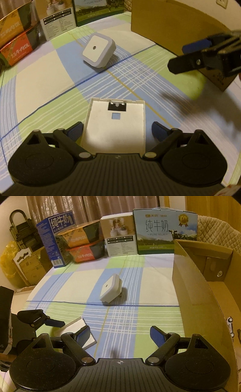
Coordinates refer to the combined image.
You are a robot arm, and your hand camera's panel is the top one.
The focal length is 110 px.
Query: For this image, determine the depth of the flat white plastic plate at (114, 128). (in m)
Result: 0.155 m.
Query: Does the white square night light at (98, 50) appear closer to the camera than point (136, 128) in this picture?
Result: Nope.
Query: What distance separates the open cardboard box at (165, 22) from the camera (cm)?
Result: 21.8 cm.
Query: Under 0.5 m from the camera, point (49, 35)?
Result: Yep.
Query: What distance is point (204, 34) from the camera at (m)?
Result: 0.158 m.
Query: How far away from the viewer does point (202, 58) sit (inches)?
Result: 3.1 in.
